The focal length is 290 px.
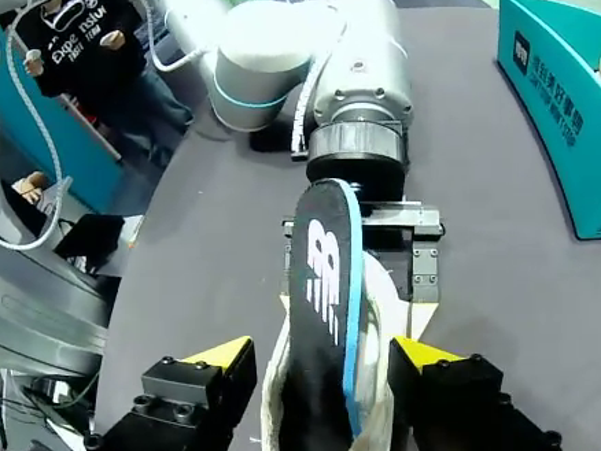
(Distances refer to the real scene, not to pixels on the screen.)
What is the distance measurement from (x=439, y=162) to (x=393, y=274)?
0.493 ft

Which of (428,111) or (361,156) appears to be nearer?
(361,156)

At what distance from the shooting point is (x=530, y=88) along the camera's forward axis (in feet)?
0.877

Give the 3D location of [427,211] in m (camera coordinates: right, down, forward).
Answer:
(0.097, -0.011, 0.208)

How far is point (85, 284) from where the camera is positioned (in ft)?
2.092

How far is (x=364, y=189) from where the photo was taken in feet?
0.642

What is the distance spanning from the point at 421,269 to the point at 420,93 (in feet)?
0.989

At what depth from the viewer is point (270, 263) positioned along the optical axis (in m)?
0.314

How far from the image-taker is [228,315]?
29.8 centimetres

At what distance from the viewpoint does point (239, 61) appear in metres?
0.253

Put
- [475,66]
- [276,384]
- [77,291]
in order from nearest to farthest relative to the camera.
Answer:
1. [276,384]
2. [475,66]
3. [77,291]

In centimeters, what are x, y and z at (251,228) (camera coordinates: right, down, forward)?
(-5.9, 0.3, 35.0)

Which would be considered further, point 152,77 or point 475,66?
point 152,77

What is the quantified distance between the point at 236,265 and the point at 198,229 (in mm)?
96

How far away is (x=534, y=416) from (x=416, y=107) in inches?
15.71

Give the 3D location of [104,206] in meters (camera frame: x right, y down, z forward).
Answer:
(-1.795, -0.188, 2.227)

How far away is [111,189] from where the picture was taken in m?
2.323

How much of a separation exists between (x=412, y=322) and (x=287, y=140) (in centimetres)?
31.1

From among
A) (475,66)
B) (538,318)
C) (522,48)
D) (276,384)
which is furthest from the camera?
(475,66)

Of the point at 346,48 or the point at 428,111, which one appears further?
the point at 428,111

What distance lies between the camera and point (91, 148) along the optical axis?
82.84 inches

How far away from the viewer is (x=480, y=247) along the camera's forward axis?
0.240 m

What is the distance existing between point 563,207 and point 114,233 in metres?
1.108
